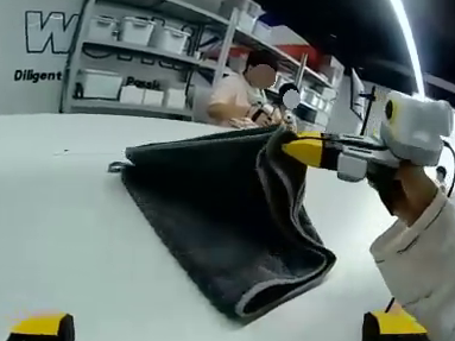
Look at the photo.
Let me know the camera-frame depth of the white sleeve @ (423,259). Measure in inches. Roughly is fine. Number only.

8

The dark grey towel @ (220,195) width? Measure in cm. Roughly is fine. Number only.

18

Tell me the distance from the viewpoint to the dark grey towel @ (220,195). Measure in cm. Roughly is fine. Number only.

34

